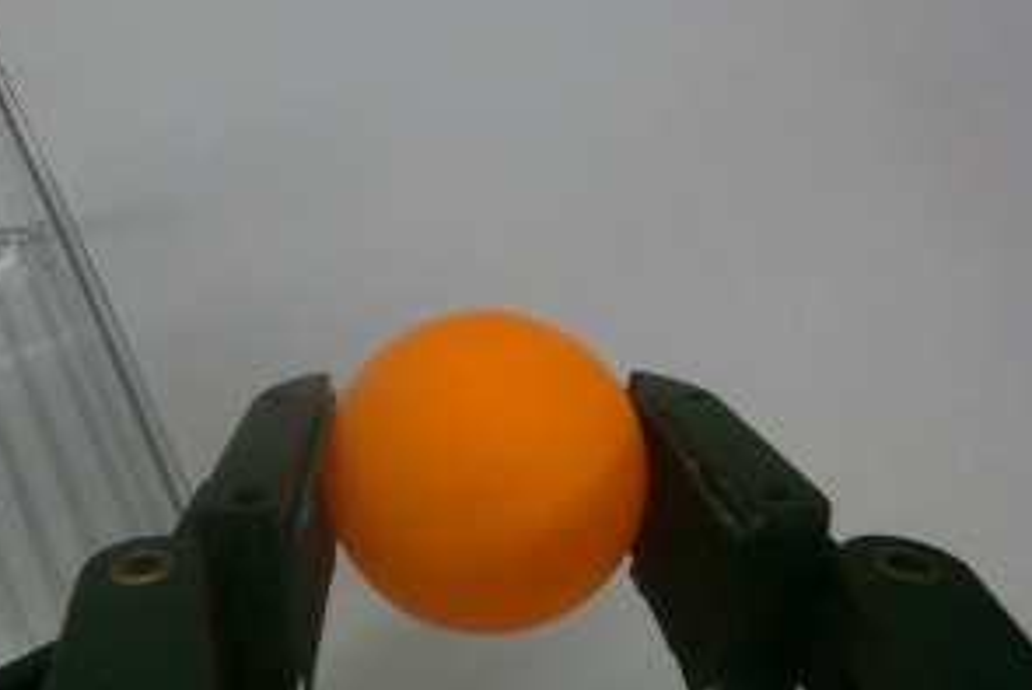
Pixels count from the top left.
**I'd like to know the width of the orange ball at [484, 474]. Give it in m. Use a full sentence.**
The span of the orange ball at [484, 474] from edge to edge is 0.036 m.

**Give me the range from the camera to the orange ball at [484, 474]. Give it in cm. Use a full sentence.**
The orange ball at [484, 474] is at a depth of 7.8 cm.

